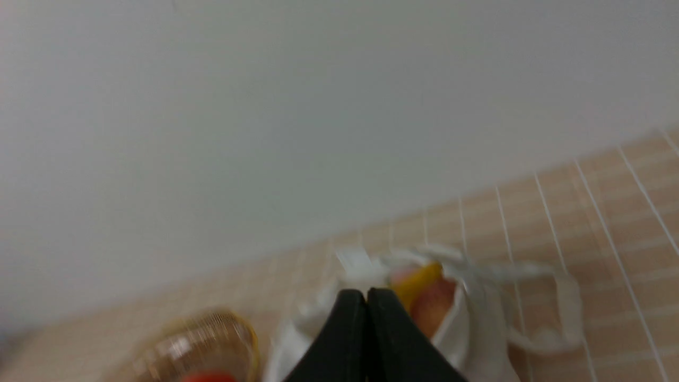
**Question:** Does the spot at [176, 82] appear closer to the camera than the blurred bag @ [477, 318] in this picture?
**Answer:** no

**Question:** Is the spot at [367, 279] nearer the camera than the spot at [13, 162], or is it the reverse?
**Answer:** spot at [367, 279]

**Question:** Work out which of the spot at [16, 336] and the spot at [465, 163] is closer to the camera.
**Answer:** spot at [465, 163]

